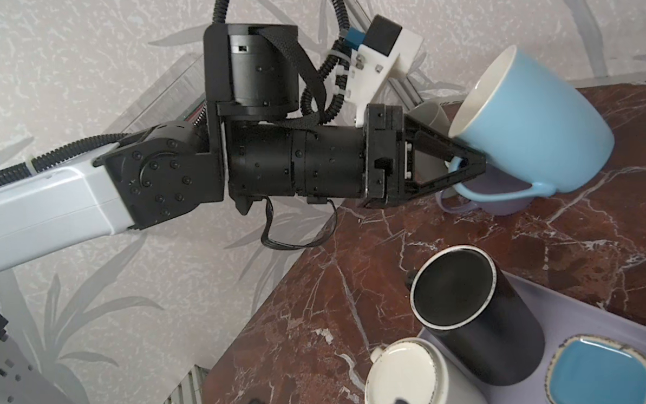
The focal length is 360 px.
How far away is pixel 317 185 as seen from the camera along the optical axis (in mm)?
291

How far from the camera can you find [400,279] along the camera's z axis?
19.97 inches

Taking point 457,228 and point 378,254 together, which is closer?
point 457,228

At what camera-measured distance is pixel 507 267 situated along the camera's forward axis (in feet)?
1.340

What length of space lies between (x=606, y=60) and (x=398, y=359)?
47.9 centimetres

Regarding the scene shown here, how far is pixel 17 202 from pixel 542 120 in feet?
1.239

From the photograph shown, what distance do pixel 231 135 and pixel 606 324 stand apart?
0.339m

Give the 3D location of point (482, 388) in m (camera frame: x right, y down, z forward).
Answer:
(0.149, 0.163, 0.340)

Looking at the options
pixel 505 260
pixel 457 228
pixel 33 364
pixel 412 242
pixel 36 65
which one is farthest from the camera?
pixel 33 364

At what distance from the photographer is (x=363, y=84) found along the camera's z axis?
0.307 metres

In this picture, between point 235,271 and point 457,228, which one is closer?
point 457,228

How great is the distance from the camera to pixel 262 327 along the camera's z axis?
0.673m

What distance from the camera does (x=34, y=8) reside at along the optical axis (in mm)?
568

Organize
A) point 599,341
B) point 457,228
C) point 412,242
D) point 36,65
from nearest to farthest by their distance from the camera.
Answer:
point 599,341 < point 457,228 < point 412,242 < point 36,65

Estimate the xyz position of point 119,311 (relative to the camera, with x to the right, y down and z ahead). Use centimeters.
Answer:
(-38.3, 19.3, 68.5)

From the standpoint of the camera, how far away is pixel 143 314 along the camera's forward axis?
0.705m

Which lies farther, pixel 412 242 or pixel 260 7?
pixel 260 7

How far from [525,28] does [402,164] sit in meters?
0.421

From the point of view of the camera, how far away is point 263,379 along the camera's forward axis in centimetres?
57.5

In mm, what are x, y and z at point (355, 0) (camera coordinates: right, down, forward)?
(66, -384, 751)

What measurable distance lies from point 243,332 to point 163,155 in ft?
1.731

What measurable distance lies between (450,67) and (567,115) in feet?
1.571

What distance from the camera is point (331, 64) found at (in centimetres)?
31.9
